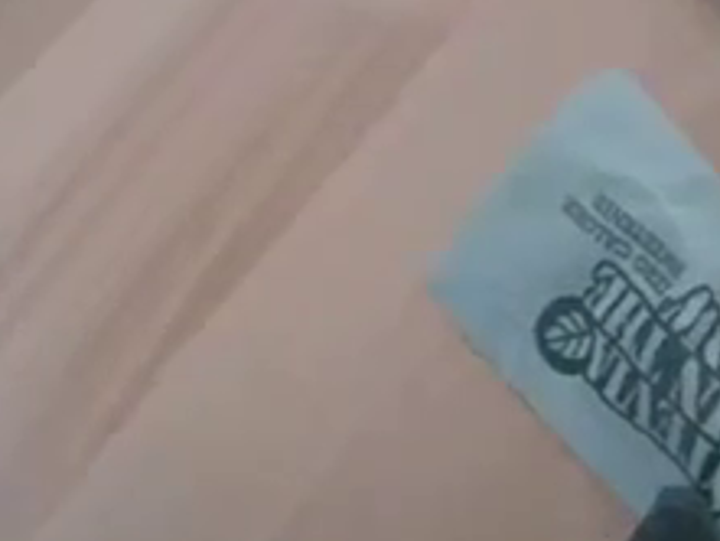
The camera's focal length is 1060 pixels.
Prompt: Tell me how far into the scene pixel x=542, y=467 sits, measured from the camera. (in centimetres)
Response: It's about 11.6 cm away.

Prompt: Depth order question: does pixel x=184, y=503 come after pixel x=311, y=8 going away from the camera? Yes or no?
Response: no

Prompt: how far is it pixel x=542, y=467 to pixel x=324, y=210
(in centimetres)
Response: Around 4.5 cm.

